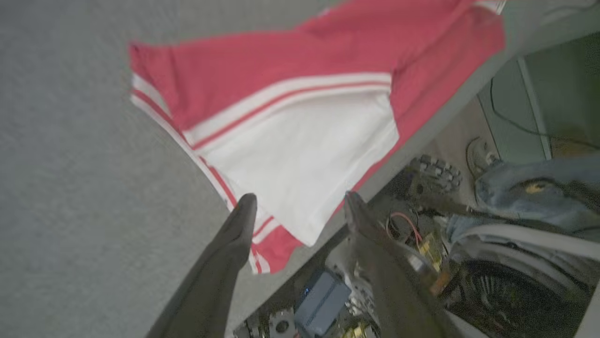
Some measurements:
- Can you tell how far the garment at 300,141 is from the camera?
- From the viewpoint of this photo, the garment at 300,141 is 6.9 inches away.
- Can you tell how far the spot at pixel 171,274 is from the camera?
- From the viewpoint of this photo, the spot at pixel 171,274 is 6.6 inches away.
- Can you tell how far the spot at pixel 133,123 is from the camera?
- From the viewpoint of this photo, the spot at pixel 133,123 is 5.7 inches away.
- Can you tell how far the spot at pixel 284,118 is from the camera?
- From the viewpoint of this photo, the spot at pixel 284,118 is 6.6 inches away.
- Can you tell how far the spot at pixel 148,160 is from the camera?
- From the viewpoint of this photo, the spot at pixel 148,160 is 5.9 inches away.
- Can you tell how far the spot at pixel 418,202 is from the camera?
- From the viewpoint of this photo, the spot at pixel 418,202 is 21.4 inches away.
